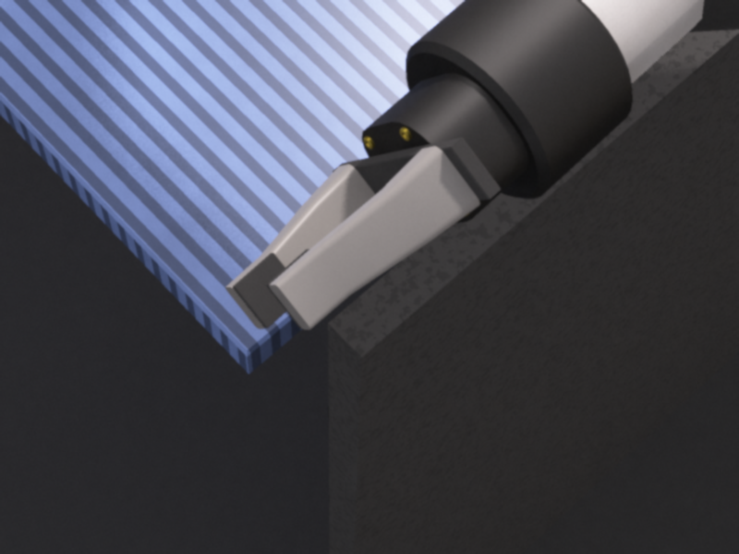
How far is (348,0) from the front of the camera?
104.0 centimetres

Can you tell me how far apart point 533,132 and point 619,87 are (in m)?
0.041

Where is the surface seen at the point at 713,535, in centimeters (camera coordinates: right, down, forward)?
(28.7, 21.6, 155.4)

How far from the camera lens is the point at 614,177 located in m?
0.836

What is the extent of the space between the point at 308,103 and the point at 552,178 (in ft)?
1.181

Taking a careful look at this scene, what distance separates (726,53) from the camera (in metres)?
0.819

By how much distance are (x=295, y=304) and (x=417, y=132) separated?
76mm

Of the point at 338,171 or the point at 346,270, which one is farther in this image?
the point at 338,171

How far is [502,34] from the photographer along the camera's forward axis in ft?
2.158

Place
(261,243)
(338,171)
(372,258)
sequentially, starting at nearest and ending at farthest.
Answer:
(372,258) → (338,171) → (261,243)

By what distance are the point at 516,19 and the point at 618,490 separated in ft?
3.148

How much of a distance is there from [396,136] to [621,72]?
0.084 m

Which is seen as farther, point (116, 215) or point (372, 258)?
point (116, 215)

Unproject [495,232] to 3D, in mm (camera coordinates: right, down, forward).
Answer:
(52, -19, 769)

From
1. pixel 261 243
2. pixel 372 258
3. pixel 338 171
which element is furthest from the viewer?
pixel 261 243

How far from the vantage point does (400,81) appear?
3.347 feet

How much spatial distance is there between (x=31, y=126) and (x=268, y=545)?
62.6 centimetres

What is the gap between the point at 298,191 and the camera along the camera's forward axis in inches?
39.08

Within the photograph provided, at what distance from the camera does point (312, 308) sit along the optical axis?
627mm

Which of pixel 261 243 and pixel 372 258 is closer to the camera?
pixel 372 258

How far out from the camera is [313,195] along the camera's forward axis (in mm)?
702

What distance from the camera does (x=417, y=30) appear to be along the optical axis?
1.033m

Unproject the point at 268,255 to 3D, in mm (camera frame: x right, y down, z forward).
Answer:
(-37, -8, 672)
